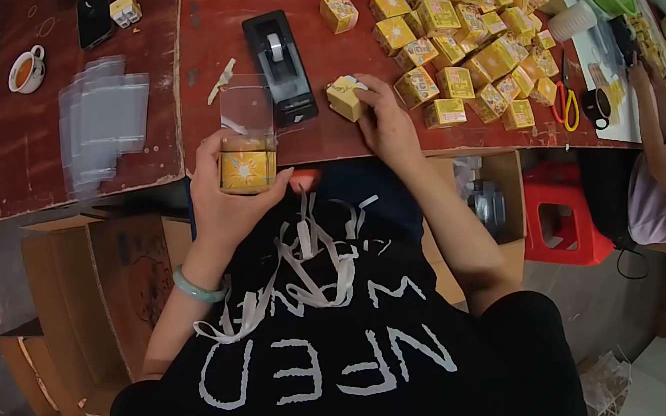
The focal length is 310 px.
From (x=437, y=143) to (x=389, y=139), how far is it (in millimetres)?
121

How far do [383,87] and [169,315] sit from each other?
379 millimetres

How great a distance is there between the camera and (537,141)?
469mm

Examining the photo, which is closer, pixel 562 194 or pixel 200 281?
pixel 200 281

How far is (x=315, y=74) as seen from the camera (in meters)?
0.424

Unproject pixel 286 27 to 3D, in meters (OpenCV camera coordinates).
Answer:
(-0.055, -0.237, 0.350)

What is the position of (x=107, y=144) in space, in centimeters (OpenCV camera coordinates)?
(-32.9, -9.8, 35.6)

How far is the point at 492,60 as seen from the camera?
375mm

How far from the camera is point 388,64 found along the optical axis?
429 millimetres

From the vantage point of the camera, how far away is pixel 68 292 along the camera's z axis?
0.516m

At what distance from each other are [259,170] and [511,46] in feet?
1.339

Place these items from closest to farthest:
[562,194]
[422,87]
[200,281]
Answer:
[200,281], [422,87], [562,194]

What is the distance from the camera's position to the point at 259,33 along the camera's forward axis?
0.337m

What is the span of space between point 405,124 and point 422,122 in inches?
3.33

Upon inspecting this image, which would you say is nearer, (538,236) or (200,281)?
(200,281)

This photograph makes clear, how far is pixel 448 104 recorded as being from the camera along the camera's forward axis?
395 mm

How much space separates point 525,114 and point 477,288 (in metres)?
0.300

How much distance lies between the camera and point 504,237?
0.950m

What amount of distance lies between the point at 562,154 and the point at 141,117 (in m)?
1.433

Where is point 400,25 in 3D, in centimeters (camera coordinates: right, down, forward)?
(10.7, -27.2, 39.4)

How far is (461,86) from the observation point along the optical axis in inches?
16.15

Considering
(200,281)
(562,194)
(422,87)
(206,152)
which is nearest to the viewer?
(206,152)

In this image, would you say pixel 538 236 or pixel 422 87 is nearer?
pixel 422 87
